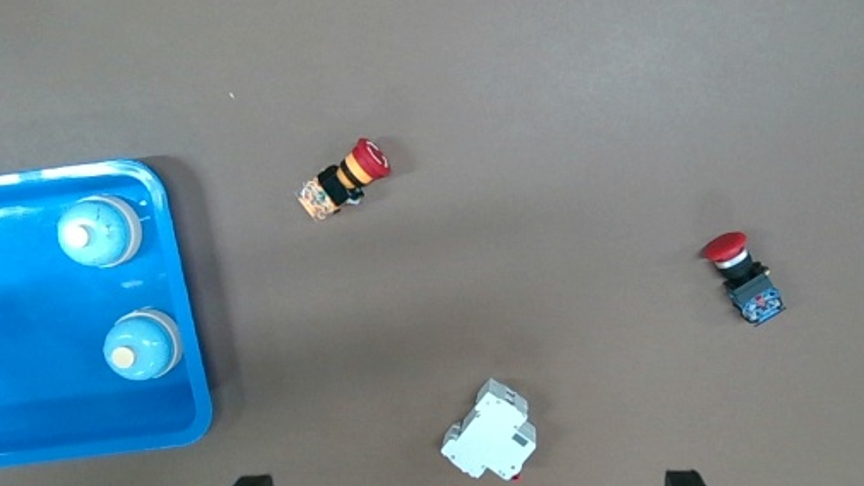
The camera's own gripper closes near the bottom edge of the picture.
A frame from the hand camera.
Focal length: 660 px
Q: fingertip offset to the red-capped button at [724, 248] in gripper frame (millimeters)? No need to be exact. 193 mm to the right, 9 mm up, 397 mm forward
